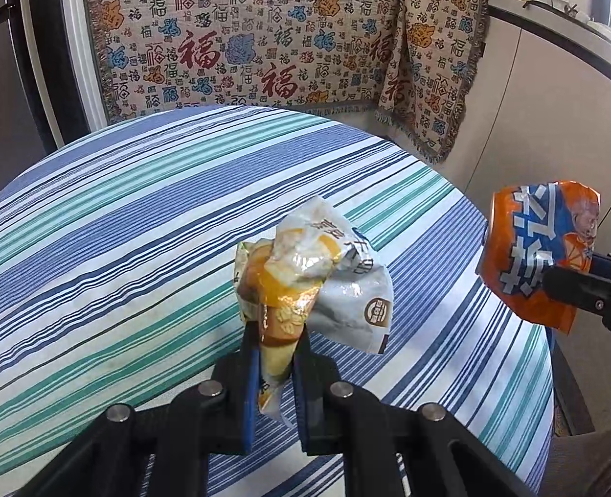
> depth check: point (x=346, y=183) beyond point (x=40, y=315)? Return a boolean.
True
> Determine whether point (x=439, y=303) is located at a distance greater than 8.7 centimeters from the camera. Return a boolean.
True
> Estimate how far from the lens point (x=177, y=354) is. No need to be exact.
16 centimeters.
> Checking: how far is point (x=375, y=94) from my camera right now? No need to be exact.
99 centimeters.
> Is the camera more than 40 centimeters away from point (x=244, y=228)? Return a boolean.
False
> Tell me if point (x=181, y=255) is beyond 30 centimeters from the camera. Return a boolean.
False
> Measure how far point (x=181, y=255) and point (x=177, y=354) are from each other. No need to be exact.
8 centimeters.
